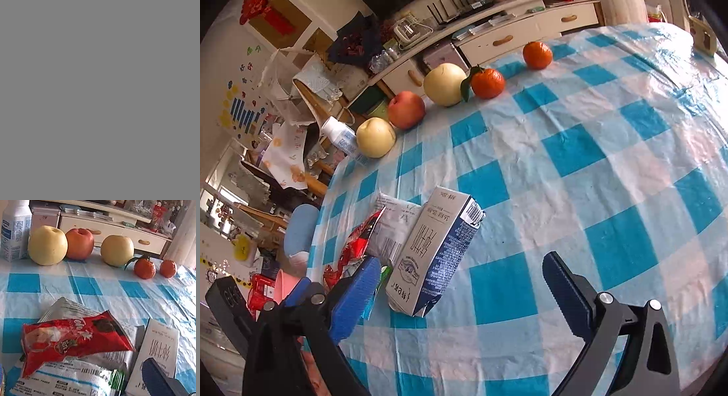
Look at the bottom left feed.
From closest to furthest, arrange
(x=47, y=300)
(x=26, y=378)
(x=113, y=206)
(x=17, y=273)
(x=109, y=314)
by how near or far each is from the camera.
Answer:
(x=26, y=378), (x=109, y=314), (x=47, y=300), (x=17, y=273), (x=113, y=206)

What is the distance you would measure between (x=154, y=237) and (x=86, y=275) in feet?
5.03

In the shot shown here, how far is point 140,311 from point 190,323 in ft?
0.42

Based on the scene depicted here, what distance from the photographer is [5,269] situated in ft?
0.99

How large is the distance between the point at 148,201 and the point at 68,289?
1.52 metres

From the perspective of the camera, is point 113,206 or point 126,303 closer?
point 126,303

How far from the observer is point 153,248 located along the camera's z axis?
1.76m

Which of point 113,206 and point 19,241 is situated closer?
point 19,241

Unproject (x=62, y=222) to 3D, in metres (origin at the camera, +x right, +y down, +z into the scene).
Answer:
(-0.256, -0.591, 1.284)

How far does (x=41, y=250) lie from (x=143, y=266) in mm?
239

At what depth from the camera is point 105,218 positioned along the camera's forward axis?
143.2 centimetres

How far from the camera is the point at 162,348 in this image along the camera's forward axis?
0.22 metres

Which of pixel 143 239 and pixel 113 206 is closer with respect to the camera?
pixel 113 206

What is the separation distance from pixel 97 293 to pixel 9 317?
0.537 feet

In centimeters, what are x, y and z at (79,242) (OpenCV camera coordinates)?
(-3.8, -12.0, 37.1)

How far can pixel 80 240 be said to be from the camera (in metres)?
0.37

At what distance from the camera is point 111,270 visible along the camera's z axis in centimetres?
41.9

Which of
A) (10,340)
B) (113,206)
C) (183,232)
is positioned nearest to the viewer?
(10,340)

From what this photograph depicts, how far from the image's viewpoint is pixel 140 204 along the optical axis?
4.755 ft

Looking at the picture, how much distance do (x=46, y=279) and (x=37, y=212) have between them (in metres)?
1.08

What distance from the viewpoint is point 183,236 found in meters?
1.65

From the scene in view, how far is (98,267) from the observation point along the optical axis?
41.1 cm

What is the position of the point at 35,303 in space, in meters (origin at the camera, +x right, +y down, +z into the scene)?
(-0.093, 0.008, 0.257)
